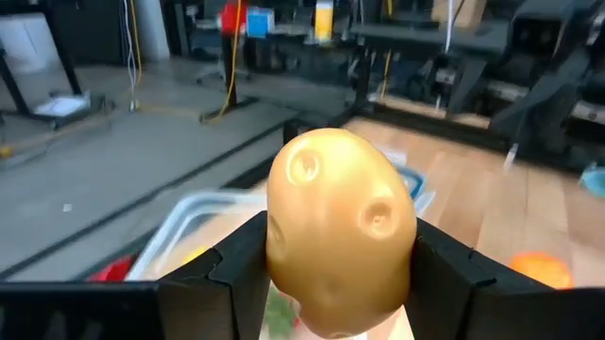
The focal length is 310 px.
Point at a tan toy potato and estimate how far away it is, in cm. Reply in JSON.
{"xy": [341, 228], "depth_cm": 7.4}
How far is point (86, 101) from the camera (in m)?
2.851
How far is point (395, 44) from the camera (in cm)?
92.4
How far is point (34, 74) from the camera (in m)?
3.656
